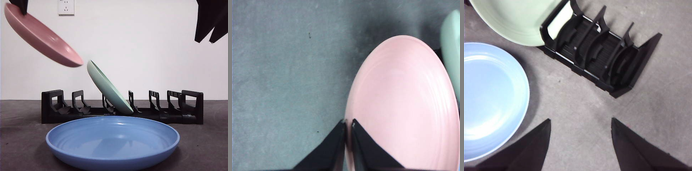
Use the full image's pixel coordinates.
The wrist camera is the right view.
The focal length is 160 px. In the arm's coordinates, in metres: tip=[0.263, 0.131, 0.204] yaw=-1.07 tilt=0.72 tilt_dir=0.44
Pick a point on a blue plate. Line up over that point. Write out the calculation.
Blue plate: pixel (490, 100)
Going straight down, the gripper lands at: (574, 135)
Error right in the picture ≈ -0.151 m
Error up in the picture ≈ 0.057 m
Picture right, in the arm's axes = (cos(yaw), sin(yaw)) = (cos(-1.07), sin(-1.07)) = (0.480, -0.877)
Picture up, in the arm's axes = (-sin(yaw), cos(yaw)) = (0.877, 0.480)
Move = error right · picture right + error up · picture up = -0.151 · (0.480, -0.877) + 0.057 · (0.877, 0.480) = (-0.022, 0.160) m
Target = tip + move = (0.263, 0.131) + (-0.022, 0.160) = (0.241, 0.291) m
Length of the move = √((-0.022)² + 0.160²) = 0.162 m
Already lined up (within 0.02 m)? 0.162 ≥ 0.02, so no
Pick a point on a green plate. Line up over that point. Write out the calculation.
Green plate: pixel (514, 19)
Going straight down, the gripper lands at: (574, 135)
Error right in the picture ≈ -0.112 m
Error up in the picture ≈ 0.187 m
Picture right, in the arm's axes = (cos(yaw), sin(yaw)) = (cos(-1.07), sin(-1.07)) = (0.480, -0.877)
Picture up, in the arm's axes = (-sin(yaw), cos(yaw)) = (0.877, 0.480)
Move = error right · picture right + error up · picture up = -0.112 · (0.480, -0.877) + 0.187 · (0.877, 0.480) = (0.110, 0.188) m
Target = tip + move = (0.263, 0.131) + (0.110, 0.188) = (0.373, 0.319) m
Length of the move = √(0.110² + 0.188²) = 0.218 m
Already lined up (within 0.02 m)? 0.218 ≥ 0.02, so no
